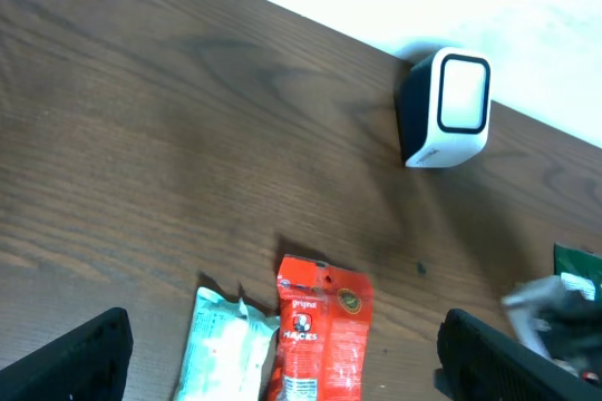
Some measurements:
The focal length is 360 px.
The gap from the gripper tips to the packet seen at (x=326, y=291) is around 26.8cm.
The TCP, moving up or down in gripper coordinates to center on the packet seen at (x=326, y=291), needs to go 16.3cm down.
